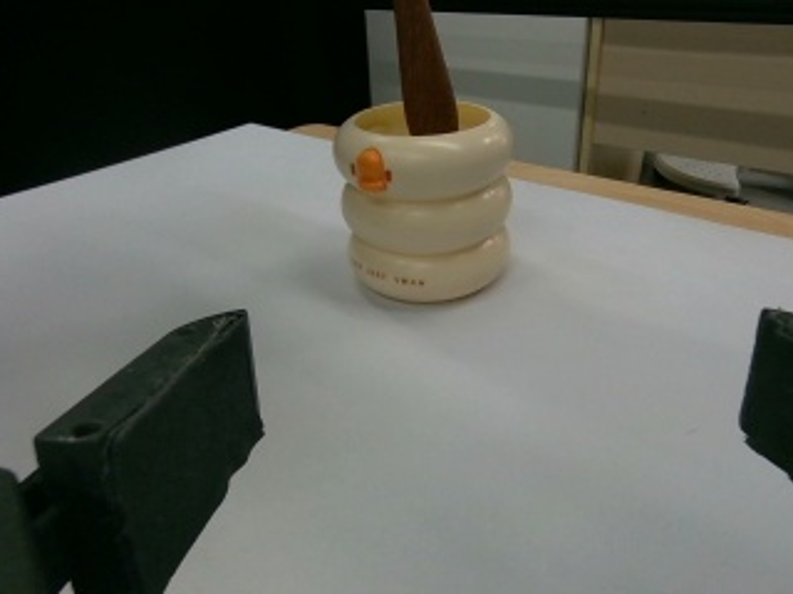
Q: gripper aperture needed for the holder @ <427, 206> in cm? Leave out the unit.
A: 9.5
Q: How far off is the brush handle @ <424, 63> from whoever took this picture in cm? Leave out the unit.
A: 29.1
